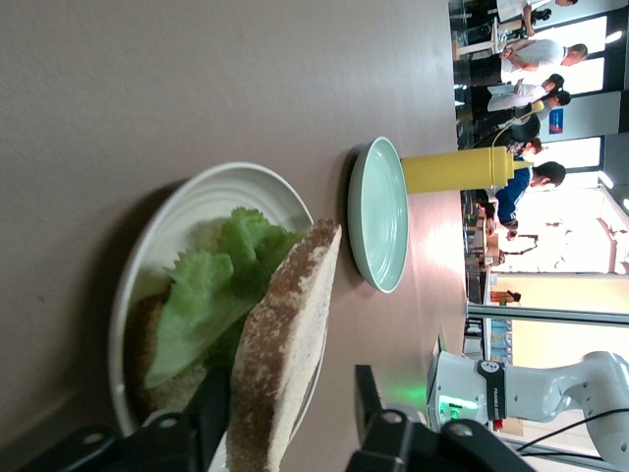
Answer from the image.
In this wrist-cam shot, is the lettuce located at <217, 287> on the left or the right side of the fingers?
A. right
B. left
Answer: B
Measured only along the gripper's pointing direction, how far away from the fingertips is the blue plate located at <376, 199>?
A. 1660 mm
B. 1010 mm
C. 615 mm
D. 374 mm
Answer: D
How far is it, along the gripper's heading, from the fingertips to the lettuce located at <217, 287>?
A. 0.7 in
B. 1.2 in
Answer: B
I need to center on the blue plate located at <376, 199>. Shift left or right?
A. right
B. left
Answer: A
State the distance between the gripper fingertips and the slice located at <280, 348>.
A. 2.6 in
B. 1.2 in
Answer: B
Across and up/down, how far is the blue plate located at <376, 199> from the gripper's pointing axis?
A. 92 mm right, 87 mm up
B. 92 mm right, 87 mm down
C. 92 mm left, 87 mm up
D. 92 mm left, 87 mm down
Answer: A
